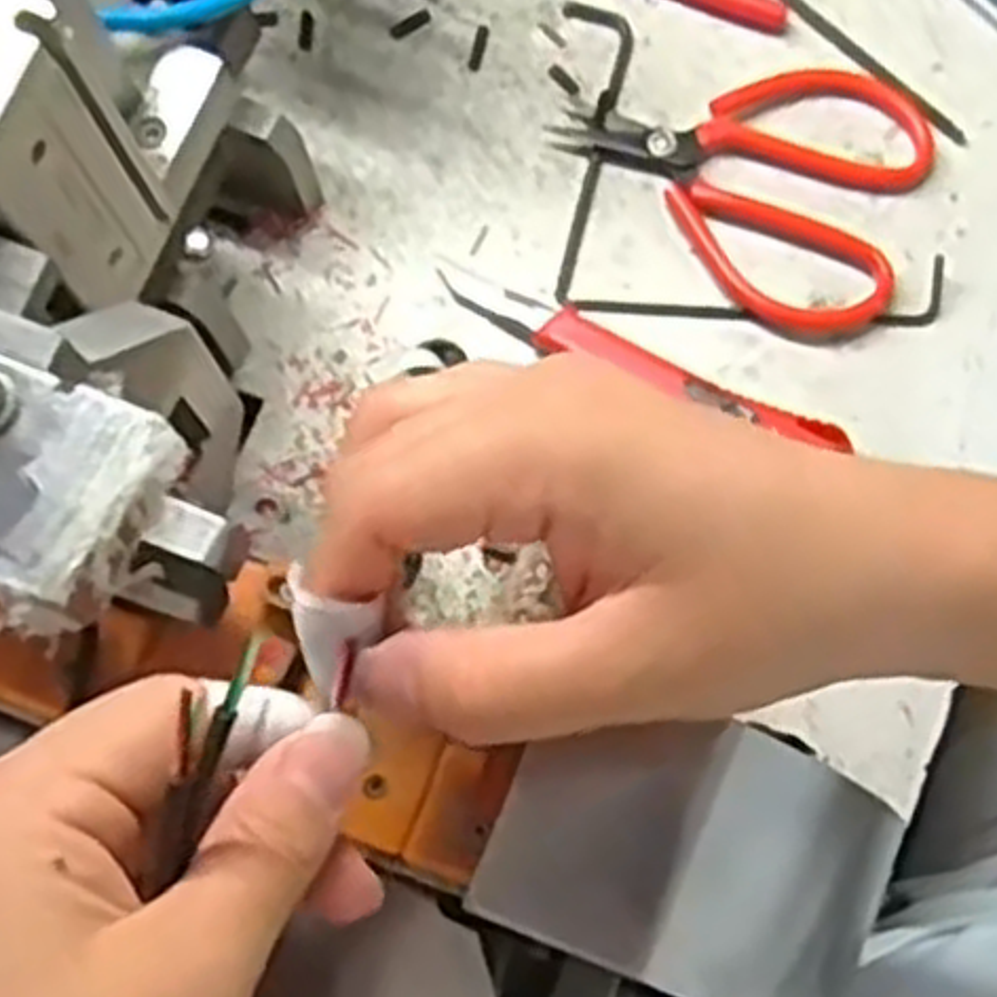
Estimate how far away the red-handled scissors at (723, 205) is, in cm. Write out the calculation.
Edges: (556, 144), (936, 144)
Physical span across the view ≈ 13.1 cm
Span in pixels = 936 - 556 = 380 px
Focal length ≈ 1410 px
Depth = focal length × physical span / span in pixels = 1410 × 13.1 / 380 = 48.6 cm
